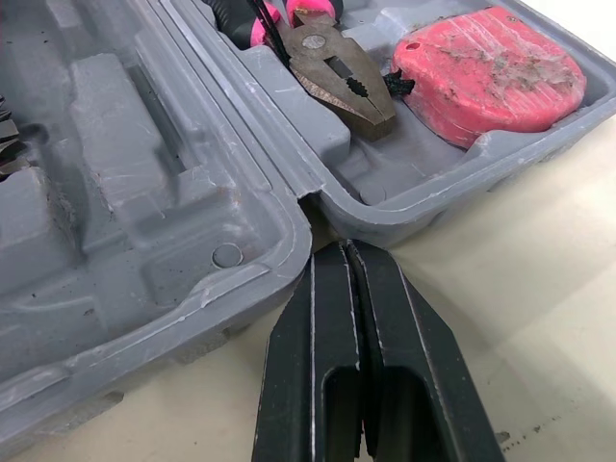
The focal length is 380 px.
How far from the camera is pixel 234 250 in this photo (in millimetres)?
102

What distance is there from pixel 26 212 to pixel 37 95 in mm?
61

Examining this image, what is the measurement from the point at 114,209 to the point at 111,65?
5.5 cm

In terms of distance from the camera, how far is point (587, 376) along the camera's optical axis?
0.317 feet

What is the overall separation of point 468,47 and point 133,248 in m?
0.124

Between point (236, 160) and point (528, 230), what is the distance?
9.2 cm

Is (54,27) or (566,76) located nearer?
(566,76)

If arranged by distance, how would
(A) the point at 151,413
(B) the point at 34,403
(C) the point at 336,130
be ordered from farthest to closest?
(C) the point at 336,130 → (A) the point at 151,413 → (B) the point at 34,403

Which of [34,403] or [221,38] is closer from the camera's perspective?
[34,403]

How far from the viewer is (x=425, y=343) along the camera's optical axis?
6.2cm

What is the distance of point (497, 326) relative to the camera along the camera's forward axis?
0.103 meters

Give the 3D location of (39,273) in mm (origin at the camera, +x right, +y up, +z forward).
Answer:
(-66, -11, 92)

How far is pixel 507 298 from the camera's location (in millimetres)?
107

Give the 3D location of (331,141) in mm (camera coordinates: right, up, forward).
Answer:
(6, 25, 110)

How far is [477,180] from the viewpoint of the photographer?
101 mm

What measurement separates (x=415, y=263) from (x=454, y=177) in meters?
0.026

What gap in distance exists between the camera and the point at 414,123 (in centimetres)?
12.7

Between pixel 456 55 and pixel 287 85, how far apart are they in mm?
58

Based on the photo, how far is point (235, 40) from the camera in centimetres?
13.5

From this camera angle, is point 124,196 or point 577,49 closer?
point 124,196

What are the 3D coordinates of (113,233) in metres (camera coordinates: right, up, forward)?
(-0.052, -0.001, 0.100)

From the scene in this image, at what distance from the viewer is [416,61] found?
4.97 inches

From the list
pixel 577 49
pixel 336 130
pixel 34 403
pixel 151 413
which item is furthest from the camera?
pixel 577 49
